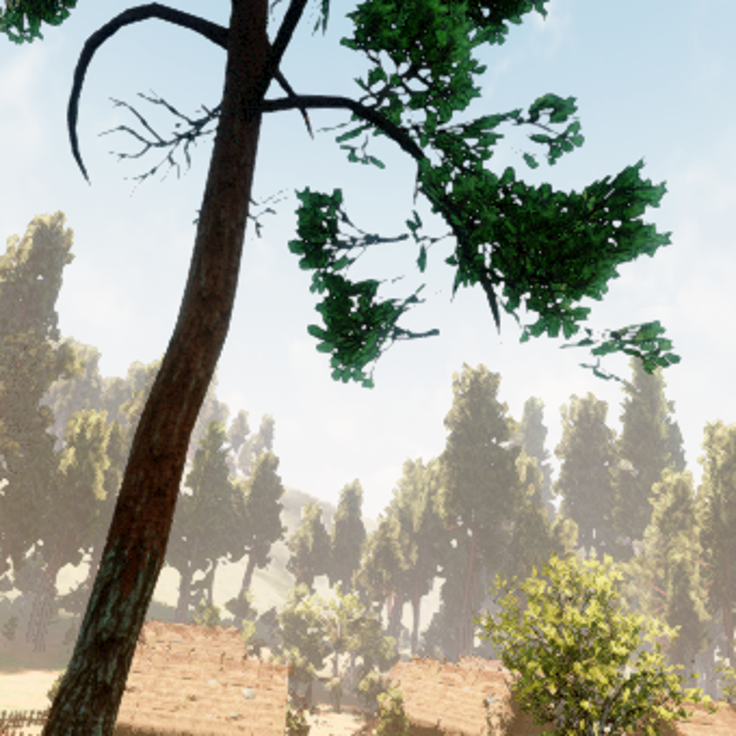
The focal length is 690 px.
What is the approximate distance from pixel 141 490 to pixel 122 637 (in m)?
1.36

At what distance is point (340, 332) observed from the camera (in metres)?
8.64

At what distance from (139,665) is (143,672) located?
0.58 meters

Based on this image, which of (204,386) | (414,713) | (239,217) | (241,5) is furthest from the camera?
(414,713)

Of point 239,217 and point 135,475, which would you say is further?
point 239,217

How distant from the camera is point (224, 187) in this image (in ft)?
25.3

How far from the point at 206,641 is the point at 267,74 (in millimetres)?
71657

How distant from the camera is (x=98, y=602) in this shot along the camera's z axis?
6263 millimetres

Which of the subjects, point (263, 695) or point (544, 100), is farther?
point (263, 695)

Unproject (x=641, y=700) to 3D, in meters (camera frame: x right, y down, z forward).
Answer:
(10.62, 13.22, 28.97)

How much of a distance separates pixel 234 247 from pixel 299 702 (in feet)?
267

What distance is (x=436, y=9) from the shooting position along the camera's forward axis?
24.3 ft

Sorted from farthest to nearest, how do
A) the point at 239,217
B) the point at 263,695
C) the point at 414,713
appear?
the point at 414,713, the point at 263,695, the point at 239,217

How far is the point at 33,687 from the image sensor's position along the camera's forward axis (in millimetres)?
61829

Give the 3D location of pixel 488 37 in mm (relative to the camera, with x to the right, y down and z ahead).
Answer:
(2008, -5840, 12529)

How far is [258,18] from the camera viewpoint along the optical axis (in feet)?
27.5

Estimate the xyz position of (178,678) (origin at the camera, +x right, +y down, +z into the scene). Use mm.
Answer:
(-13924, 22258, 48492)

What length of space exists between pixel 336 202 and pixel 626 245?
12.0 ft

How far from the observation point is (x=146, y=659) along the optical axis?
4926cm

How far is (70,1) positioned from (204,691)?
48362 millimetres

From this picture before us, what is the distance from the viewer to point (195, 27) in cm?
853

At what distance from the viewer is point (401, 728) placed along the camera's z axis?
192 feet

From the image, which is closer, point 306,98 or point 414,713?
point 306,98
